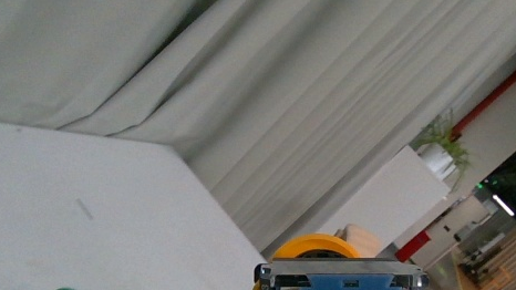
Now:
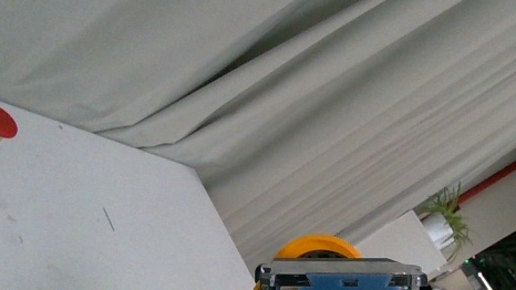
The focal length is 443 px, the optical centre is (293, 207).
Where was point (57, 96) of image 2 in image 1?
[4, 100]
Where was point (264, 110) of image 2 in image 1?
[221, 72]
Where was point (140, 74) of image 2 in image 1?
[81, 61]
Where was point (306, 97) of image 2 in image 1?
[262, 51]
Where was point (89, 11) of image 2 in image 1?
[4, 6]
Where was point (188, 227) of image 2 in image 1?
[173, 203]
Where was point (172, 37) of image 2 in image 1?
[100, 16]
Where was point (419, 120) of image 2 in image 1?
[388, 51]
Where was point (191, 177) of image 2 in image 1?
[167, 155]
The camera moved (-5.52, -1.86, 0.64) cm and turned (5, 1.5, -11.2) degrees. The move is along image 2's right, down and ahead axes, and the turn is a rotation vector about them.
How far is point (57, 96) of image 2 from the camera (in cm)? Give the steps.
Same point in image 1: (4, 100)
Lens distortion: small
Without the rotation = (4, 100) rotated by (-5, -1.5, 11.2) degrees = (17, 84)
Shift in x = 17 − 57 = -40 px
Pixels from centre = 17 − 293 = -276 px
Depth = (focal length × move right − pixels from centre × move ahead) / shift = (443 × (-5.52) − (-276) × 0.64) / (-40) = (-2445.36 − (-176.64)) / (-40) = -2268.72 / (-40) = 56.7 cm
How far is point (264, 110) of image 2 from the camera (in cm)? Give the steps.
Same point in image 1: (221, 72)
Lens distortion: small
Without the rotation = (221, 72) rotated by (-5, -1.5, 11.2) degrees = (234, 100)
Shift in x = 234 − 264 = -30 px
Pixels from centre = 234 − 293 = -59 px
Depth = (focal length × move right − pixels from centre × move ahead) / shift = (443 × (-5.52) − (-59) × 0.64) / (-30) = (-2445.36 − (-37.76)) / (-30) = -2407.6 / (-30) = 80.3 cm
